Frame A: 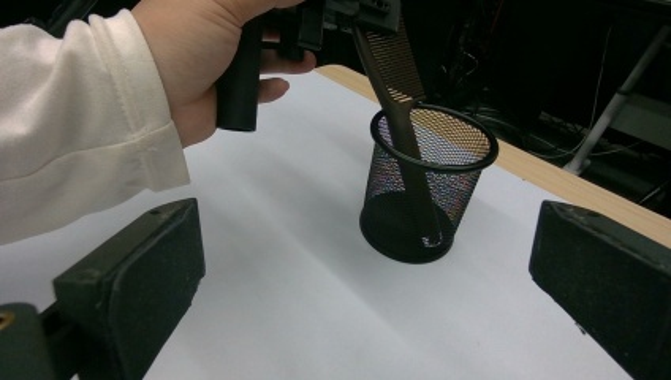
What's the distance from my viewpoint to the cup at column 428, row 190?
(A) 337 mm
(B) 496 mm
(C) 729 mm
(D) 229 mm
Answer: D
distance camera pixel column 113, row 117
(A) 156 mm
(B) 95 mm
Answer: A
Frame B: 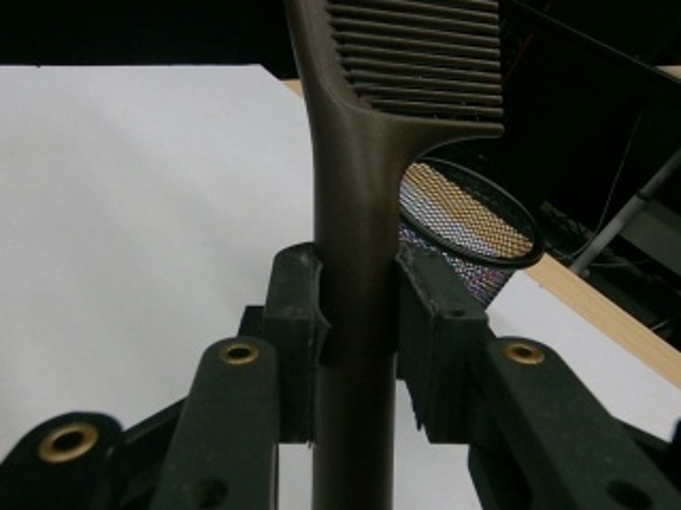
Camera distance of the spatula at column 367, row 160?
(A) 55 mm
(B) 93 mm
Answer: B
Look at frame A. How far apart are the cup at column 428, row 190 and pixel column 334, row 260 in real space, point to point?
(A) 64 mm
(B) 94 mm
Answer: B
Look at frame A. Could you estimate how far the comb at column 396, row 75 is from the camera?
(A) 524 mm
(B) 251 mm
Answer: B
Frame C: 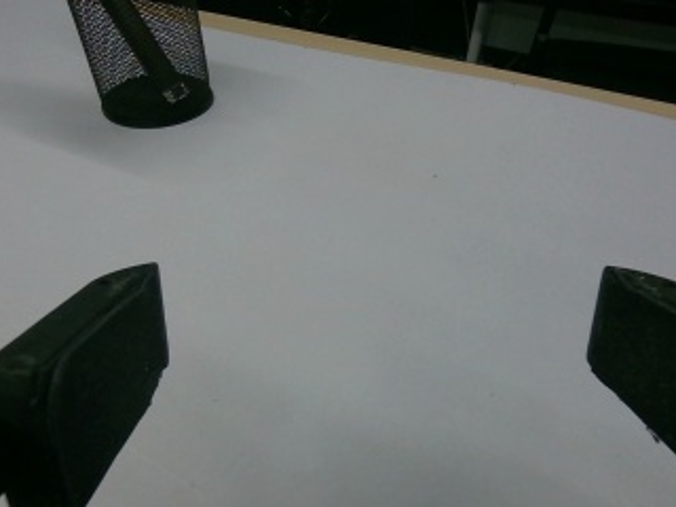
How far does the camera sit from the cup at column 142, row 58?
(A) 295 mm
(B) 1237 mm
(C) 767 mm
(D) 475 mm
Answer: A
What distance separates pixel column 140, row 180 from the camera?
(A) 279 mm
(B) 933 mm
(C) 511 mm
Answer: A
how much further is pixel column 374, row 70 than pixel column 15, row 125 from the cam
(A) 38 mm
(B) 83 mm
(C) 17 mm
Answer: B
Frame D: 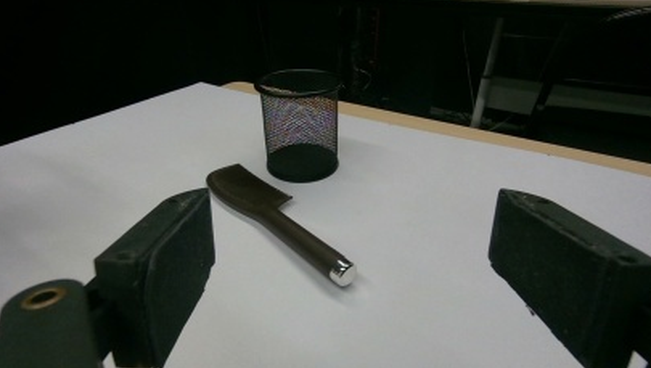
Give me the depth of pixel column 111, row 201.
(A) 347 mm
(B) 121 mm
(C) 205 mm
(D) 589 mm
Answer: A
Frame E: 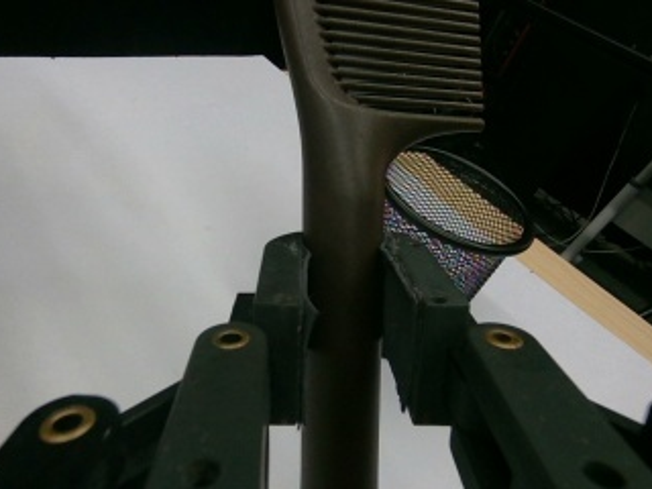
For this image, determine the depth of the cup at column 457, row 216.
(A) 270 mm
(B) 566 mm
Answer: A
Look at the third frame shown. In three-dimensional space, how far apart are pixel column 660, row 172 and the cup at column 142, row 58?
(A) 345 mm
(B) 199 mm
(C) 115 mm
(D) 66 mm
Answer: A
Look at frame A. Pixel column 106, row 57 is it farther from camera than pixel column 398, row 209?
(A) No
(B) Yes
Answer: A
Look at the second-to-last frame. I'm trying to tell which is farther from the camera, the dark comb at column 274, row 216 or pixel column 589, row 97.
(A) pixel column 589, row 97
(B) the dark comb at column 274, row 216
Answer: A
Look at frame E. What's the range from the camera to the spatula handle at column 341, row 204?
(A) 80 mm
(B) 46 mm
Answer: A
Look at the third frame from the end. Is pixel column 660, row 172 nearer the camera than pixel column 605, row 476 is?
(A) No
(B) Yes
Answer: A
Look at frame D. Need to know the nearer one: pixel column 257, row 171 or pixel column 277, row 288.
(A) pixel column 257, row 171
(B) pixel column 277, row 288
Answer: B
